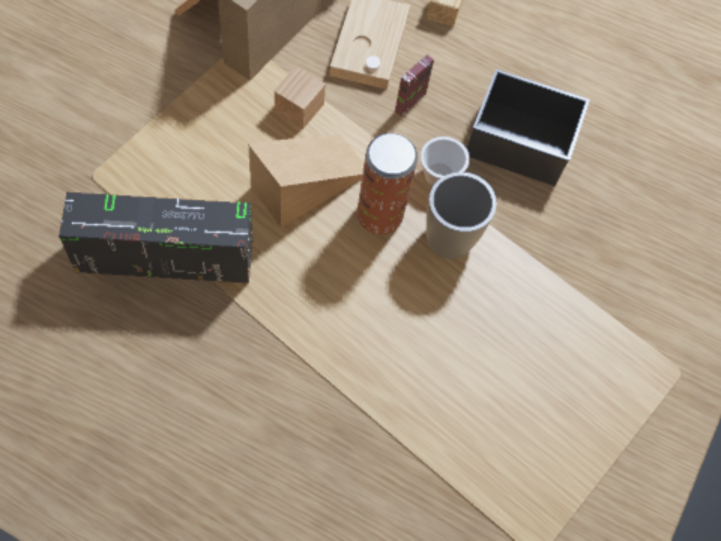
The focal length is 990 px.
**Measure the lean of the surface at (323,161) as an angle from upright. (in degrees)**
53

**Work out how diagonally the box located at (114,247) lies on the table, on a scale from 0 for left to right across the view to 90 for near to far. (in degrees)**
2

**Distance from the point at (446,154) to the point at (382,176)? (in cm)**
17.1

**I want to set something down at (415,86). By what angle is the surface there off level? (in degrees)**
89

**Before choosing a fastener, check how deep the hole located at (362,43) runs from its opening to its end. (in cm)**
0.5

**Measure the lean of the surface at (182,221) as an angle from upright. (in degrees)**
90

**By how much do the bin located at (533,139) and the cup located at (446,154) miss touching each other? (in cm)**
1.5

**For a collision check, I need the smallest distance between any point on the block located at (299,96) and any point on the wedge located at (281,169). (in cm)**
3.0

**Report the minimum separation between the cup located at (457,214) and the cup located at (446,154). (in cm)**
2.3

